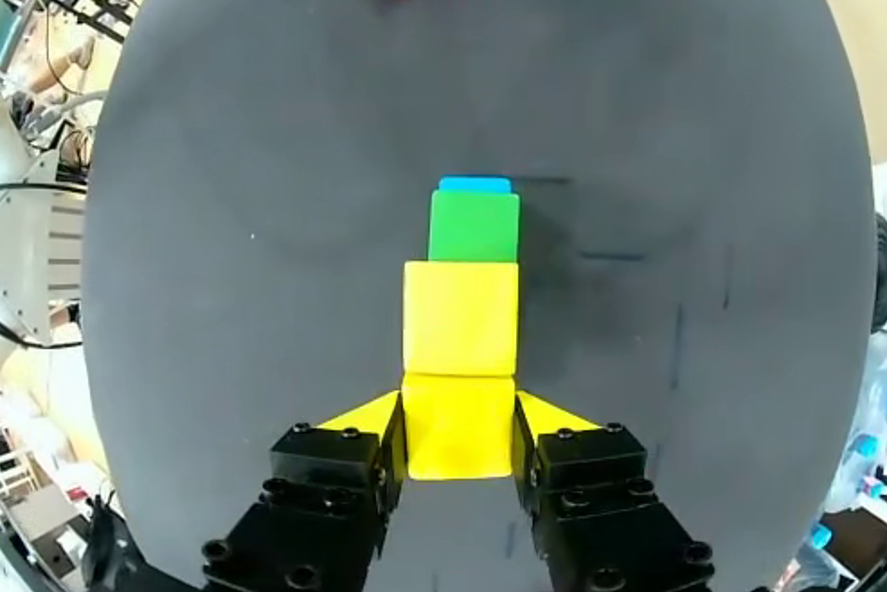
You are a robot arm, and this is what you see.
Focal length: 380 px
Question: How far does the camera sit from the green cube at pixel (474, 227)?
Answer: 12.8 centimetres

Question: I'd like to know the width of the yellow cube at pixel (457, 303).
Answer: 3.1 centimetres

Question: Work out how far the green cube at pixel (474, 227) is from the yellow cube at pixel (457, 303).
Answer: 3.5 centimetres

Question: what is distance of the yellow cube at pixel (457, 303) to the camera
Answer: 10.2 centimetres

